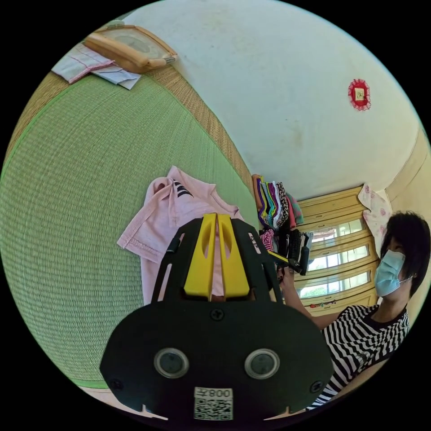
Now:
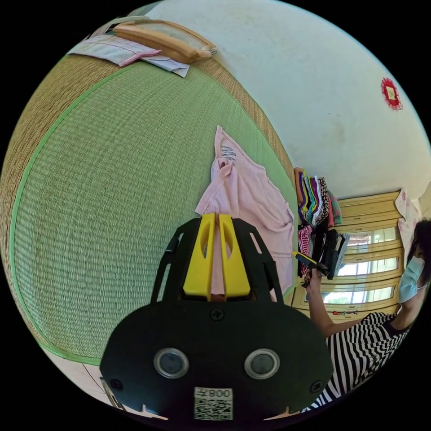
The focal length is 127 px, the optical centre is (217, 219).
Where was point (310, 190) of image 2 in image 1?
[268, 195]
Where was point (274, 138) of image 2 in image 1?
[229, 148]
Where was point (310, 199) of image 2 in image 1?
[269, 204]
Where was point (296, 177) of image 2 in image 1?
[254, 183]
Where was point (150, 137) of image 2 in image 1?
[80, 164]
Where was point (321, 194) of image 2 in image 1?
[279, 198]
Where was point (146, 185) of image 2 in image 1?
[75, 218]
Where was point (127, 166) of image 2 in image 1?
[58, 200]
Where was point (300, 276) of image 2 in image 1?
hidden
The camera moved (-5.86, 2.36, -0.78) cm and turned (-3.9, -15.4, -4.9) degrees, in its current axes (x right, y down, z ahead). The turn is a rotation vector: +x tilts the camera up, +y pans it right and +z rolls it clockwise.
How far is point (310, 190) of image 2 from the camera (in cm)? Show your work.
Match in image 1: (268, 195)
Lens distortion: too large to triangulate
Depth by eye: about 97.8 cm
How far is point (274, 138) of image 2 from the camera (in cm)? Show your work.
Match in image 1: (229, 148)
Lens distortion: too large to triangulate
Depth by eye: about 70.1 cm
